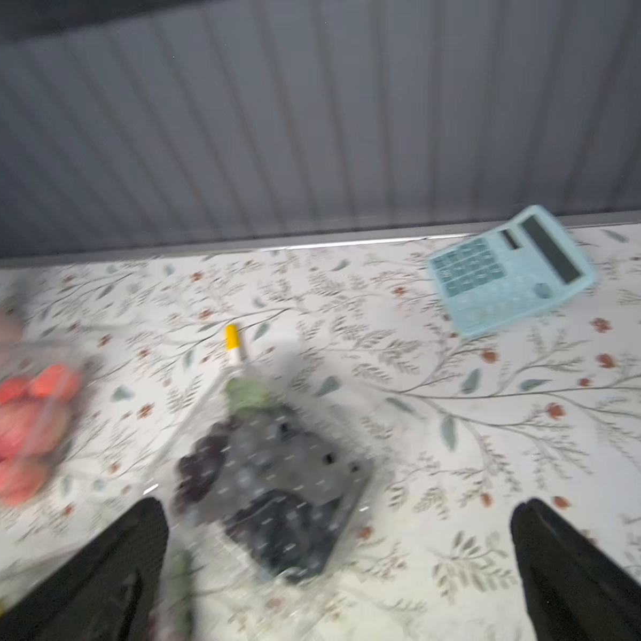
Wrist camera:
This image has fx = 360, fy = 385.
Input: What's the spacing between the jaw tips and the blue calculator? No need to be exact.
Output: about 374 mm
